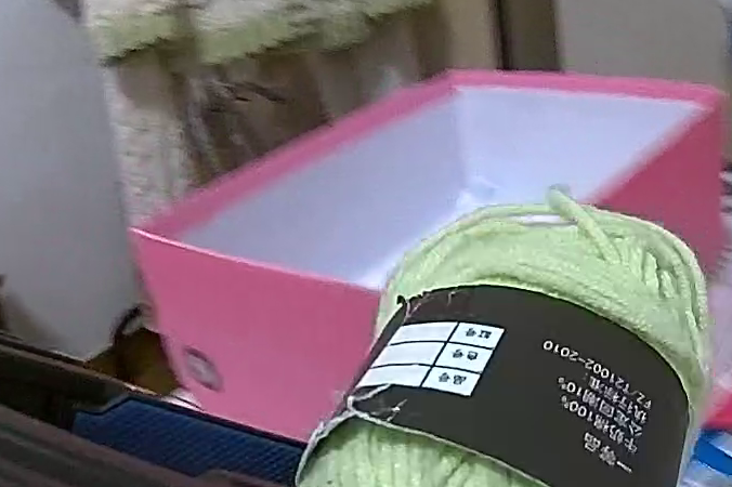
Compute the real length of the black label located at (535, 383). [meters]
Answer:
0.055 m
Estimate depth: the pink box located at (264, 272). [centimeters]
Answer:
31.9 cm
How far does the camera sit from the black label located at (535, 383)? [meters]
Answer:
0.123 m
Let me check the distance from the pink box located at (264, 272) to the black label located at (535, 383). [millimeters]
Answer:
222 mm
